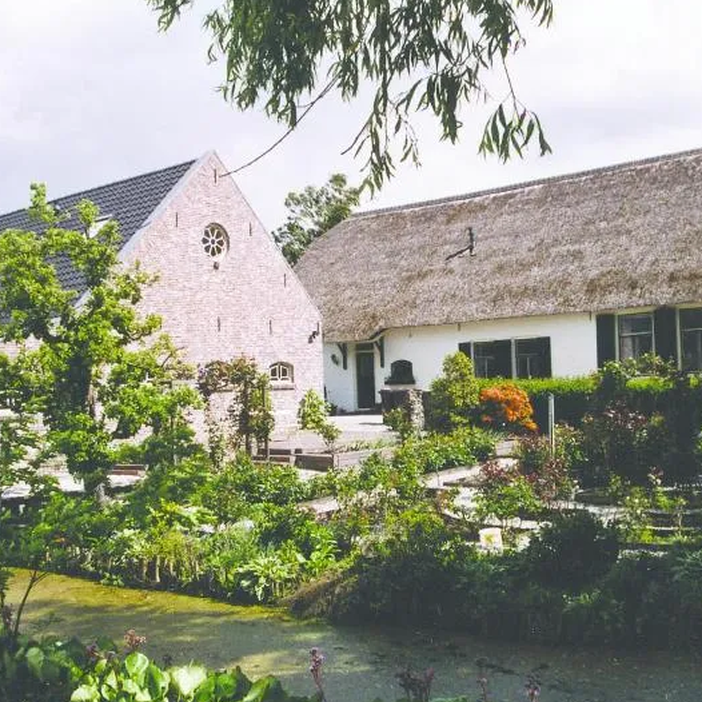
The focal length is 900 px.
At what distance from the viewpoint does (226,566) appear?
864 cm

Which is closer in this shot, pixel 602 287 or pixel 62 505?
pixel 62 505

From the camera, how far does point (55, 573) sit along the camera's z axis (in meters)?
9.71

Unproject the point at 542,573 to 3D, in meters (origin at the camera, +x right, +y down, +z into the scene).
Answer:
(1.57, 1.82, 7.40)

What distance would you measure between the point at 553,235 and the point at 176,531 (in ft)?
57.4

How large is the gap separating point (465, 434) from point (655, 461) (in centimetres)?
467

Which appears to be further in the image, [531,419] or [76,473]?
[531,419]

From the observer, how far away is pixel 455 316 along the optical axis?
954 inches

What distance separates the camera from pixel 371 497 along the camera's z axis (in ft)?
35.0

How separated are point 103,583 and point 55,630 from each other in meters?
1.61

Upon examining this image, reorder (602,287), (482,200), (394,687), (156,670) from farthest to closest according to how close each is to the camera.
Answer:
(482,200) → (602,287) → (394,687) → (156,670)

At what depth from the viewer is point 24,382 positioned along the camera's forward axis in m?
10.1

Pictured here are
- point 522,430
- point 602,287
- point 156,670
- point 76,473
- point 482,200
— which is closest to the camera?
point 156,670

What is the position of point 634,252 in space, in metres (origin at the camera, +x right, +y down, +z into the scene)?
(6.91, -2.39, 22.11)

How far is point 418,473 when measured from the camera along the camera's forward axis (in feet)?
39.4

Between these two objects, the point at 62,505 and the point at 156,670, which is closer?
the point at 156,670

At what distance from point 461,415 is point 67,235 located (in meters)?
10.9

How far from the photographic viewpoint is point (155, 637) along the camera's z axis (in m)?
7.30

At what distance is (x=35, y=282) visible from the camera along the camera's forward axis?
33.1 feet

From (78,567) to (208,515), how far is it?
1.59 metres

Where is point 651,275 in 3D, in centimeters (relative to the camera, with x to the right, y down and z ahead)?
(705, -176, 2125)

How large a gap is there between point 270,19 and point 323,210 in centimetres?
3378

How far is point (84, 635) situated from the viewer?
24.4 feet
